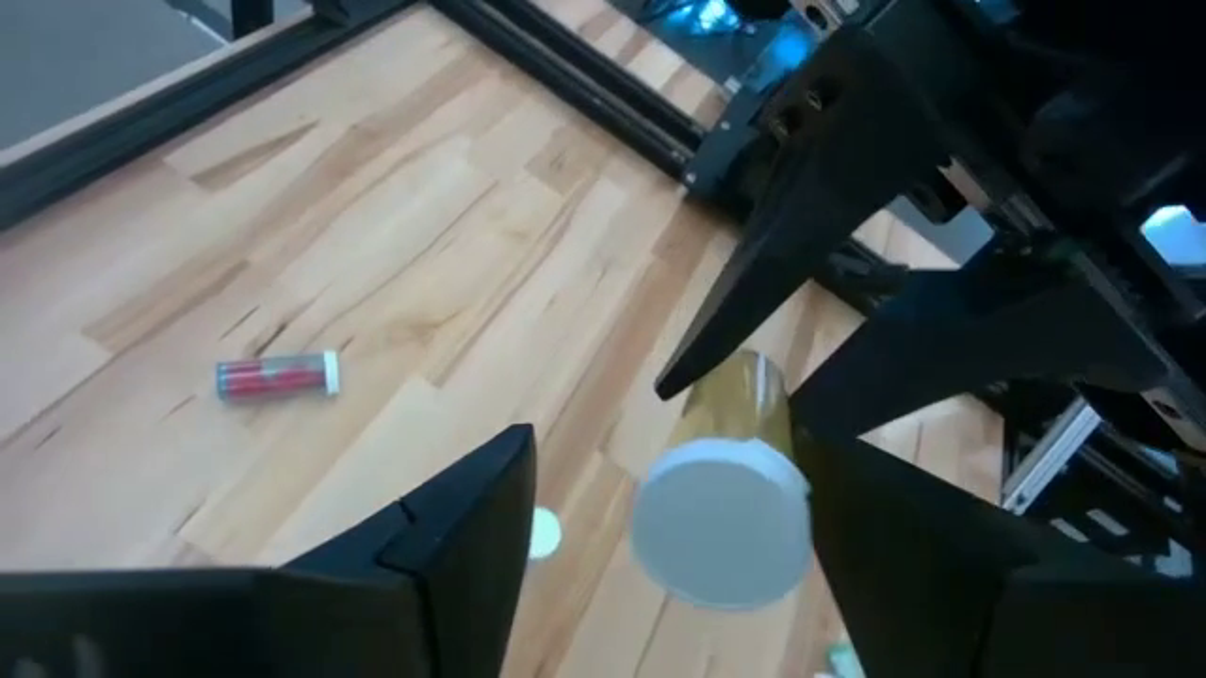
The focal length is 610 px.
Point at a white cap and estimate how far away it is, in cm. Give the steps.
Location: (722, 530)
Edge pixels: (634, 524), (809, 524)
Size in pixels = 809 - 634 = 175 px
True size ≈ 2.5 cm
Depth = focal length * true size / size in pixels = 610 * 2.5 / 175 = 8.7 cm
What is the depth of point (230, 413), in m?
0.35
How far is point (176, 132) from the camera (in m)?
0.41
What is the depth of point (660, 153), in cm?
59.4
